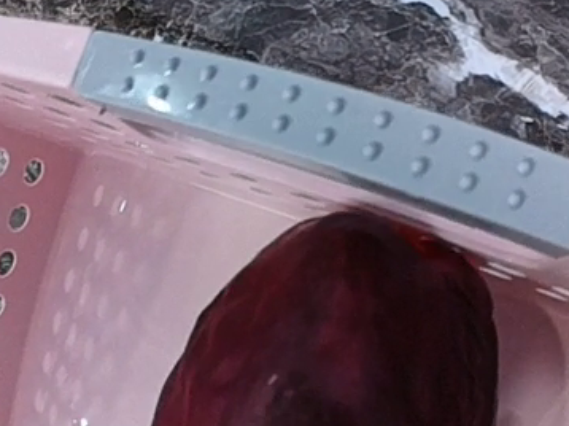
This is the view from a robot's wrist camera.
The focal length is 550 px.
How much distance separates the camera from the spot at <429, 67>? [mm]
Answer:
151 millimeters.
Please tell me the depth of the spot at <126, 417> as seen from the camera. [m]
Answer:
0.160 meters.
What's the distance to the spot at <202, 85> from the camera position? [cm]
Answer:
7.5 centimeters.
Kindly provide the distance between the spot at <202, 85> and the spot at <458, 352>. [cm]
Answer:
5.9 centimeters.
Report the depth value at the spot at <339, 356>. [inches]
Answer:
3.0 inches.
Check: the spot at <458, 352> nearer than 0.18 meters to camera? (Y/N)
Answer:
Y.
